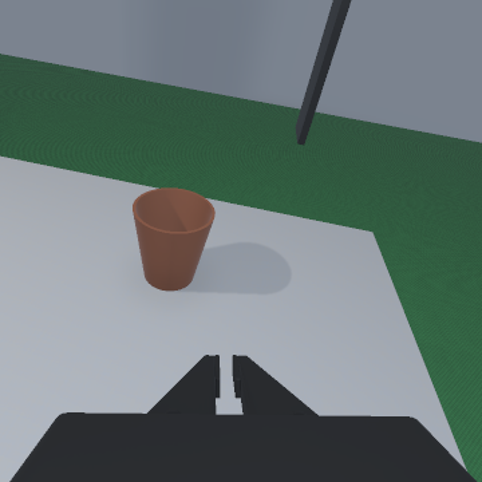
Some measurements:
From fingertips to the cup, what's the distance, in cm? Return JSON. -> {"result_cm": 17.4}
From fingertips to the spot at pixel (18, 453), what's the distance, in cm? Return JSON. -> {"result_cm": 18.2}
